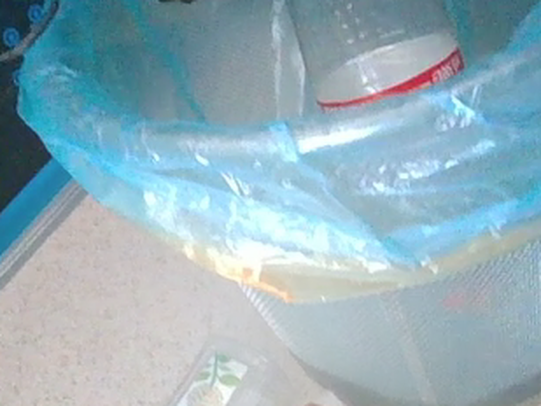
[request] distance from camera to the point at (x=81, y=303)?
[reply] 58.5cm.
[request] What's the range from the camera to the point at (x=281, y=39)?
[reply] 44.5cm.
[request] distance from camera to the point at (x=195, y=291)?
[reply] 55.4cm.
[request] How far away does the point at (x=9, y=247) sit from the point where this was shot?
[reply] 68.8cm.
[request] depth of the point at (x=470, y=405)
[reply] 39.1cm.
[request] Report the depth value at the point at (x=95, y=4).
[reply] 32.7cm.
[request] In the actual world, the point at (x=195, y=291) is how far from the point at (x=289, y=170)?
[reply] 35.3cm.
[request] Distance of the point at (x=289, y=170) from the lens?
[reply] 21.7cm.
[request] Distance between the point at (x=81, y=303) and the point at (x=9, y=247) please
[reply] 15.4cm.
